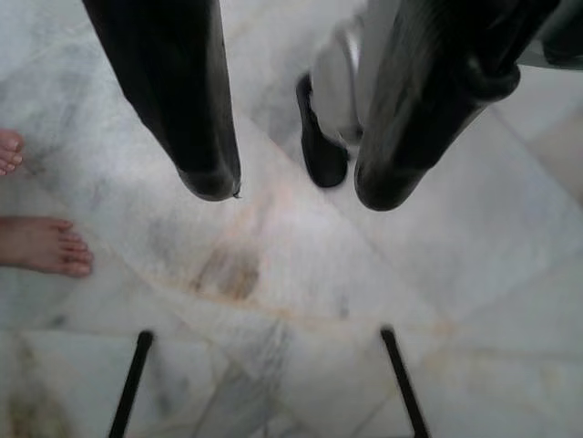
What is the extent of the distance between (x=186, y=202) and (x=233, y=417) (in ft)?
1.25

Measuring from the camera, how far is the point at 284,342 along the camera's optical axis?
2.091ft

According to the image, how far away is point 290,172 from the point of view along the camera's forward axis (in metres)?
0.62

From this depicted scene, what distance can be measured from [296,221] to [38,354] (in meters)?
0.48

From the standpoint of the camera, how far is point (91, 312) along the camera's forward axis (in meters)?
0.61

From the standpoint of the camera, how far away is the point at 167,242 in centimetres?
61.4

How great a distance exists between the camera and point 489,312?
2.172 ft

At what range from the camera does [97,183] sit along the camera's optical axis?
1.963 ft

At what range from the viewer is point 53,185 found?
59.1cm

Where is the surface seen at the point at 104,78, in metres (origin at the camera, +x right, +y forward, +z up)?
(-0.301, 0.586, 0.232)

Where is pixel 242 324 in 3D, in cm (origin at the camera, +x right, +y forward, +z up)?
(-8.4, 63.0, -17.3)

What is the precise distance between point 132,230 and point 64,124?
0.654ft

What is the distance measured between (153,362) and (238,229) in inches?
10.58

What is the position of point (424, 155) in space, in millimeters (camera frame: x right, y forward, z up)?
(27, 73, 14)

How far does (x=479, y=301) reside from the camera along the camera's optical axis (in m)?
0.66

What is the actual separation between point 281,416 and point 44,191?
55.2 centimetres

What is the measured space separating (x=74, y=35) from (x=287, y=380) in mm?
666

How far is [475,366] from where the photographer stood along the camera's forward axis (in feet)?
2.19
